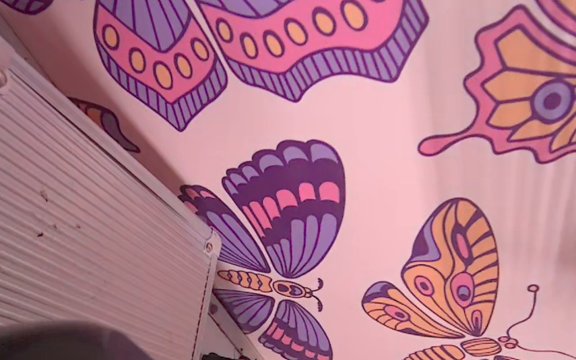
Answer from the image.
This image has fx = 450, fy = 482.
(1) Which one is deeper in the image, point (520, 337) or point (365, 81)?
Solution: Point (520, 337).
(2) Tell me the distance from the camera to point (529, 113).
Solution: 24.8 cm.
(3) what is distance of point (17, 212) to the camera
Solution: 16.7 cm.
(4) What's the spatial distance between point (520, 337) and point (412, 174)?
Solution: 21.5 cm.
